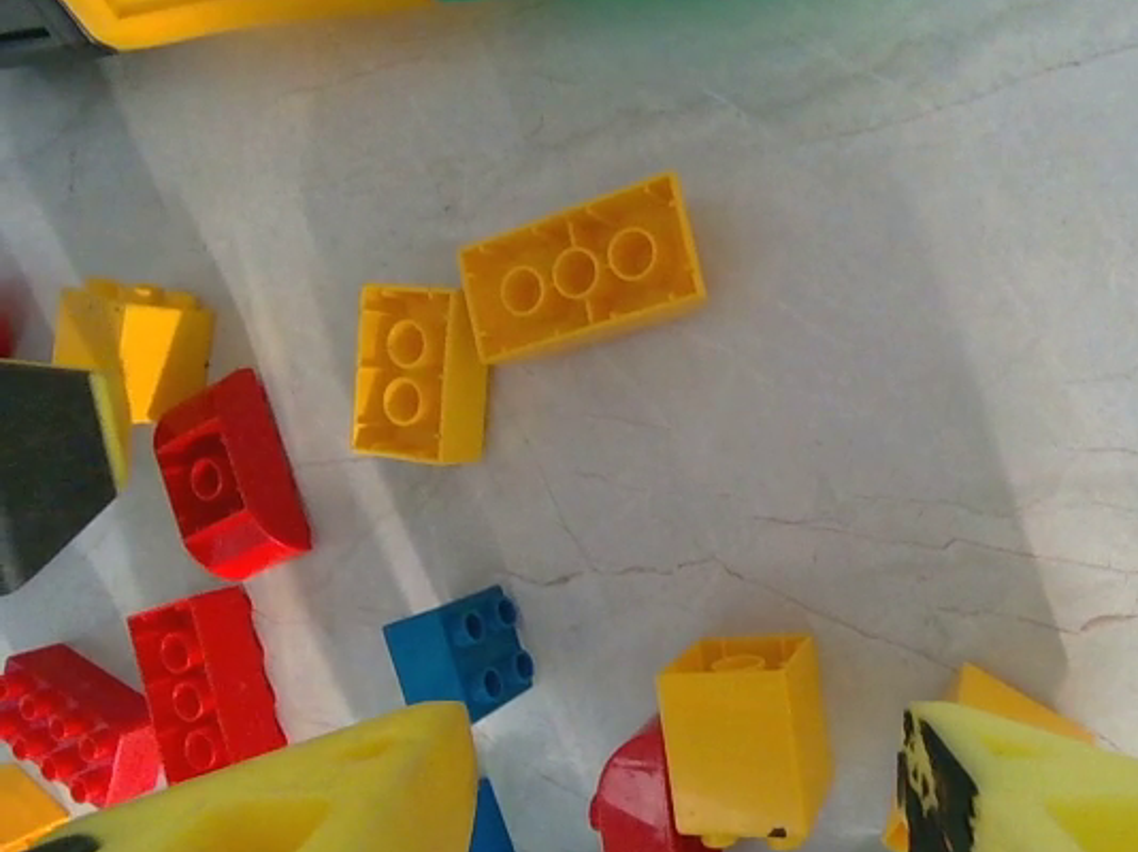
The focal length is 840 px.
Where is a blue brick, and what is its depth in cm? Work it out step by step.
Pixel: (457, 652)
Edge pixels: (401, 683), (518, 642)
Size in the image = √((518 − 401)² + (683 − 642)²) = 124 px
True size ≈ 3.4 cm
Distance from the camera = focal length × true size ÷ size in the image = 840 × 3.4 ÷ 124 = 23.0 cm
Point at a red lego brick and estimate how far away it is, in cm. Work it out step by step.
Pixel: (220, 448)
Edge pixels: (200, 394), (259, 572)
Size in the image = √((259 − 200)² + (572 − 394)²) = 188 px
True size ≈ 6.0 cm
Distance from the camera = focal length × true size ÷ size in the image = 840 × 6.0 ÷ 188 = 26.8 cm
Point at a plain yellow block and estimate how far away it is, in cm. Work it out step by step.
Pixel: (740, 703)
Edge pixels: (732, 640), (760, 836)
Size in the image = √((760 − 732)² + (836 − 640)²) = 198 px
True size ≈ 4.8 cm
Distance from the camera = focal length × true size ÷ size in the image = 840 × 4.8 ÷ 198 = 20.4 cm
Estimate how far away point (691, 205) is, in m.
0.223
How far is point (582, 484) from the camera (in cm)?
23.7
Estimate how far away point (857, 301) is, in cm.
20.8
